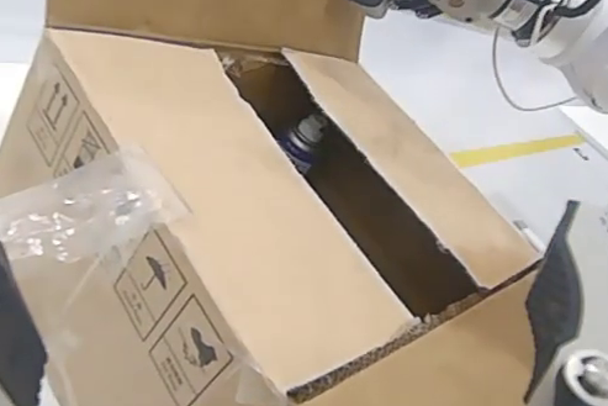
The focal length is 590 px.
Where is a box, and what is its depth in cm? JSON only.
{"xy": [342, 314], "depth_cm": 26.8}
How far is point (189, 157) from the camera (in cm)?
29.3
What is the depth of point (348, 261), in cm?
29.7
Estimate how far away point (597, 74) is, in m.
0.429
